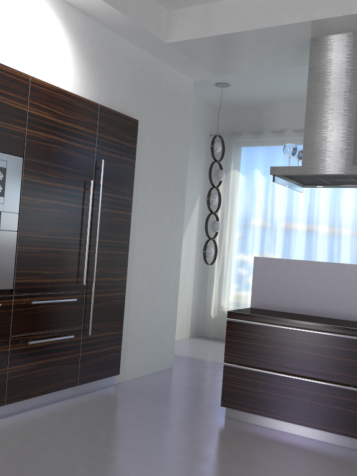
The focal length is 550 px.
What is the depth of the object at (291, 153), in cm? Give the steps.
Edges: (287, 143), (288, 166)
True span ~ 20.3 cm
Span in the image = sqrt((288 - 287)**2 + (166 - 143)**2) = 23 px
Distance = focal length * true span / span in the image = 550 * 20.3 / 23 = 485.4 cm
